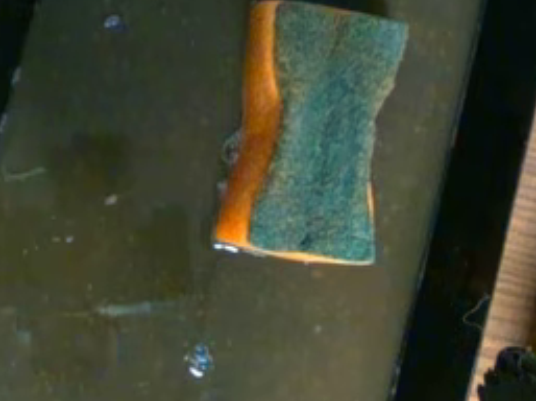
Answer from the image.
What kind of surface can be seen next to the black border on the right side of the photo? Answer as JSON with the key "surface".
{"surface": "brown wood-grain surface"}
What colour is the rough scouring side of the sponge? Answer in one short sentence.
The rough side of the sponge is dark blue-green.
please estimate depth for the sponge at (311,132)
Roughly 0.232 m
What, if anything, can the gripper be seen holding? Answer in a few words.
Nothing that can be seen
